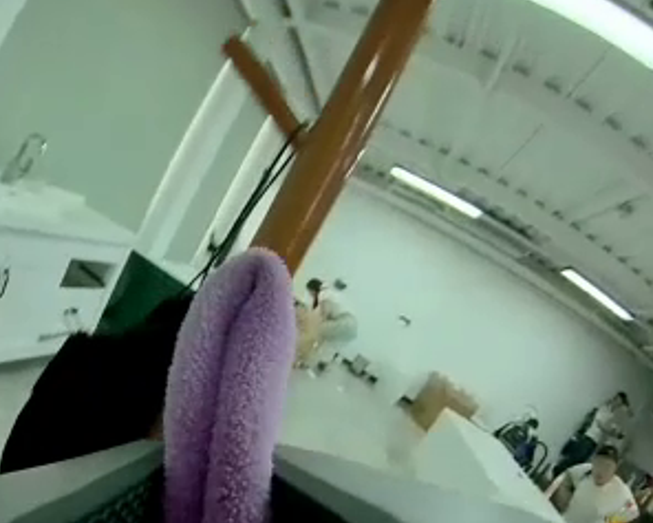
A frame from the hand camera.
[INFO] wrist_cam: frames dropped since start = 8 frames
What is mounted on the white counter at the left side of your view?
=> A metal faucet is on the white counter.
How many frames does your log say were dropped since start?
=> The log says 8 frames were dropped since start.
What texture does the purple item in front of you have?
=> Soft and fuzzy
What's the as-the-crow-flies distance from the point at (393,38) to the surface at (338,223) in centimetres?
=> roughly 466 cm
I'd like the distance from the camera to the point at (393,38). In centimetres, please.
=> roughly 19 cm
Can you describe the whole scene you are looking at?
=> The view is tilted and shows a large white room with long ceiling lights and white cabinets on the left. A fuzzy purple item is held up close in front, with a shiny brown post-like object behind it. People and some equipment are visible in the background on the right.
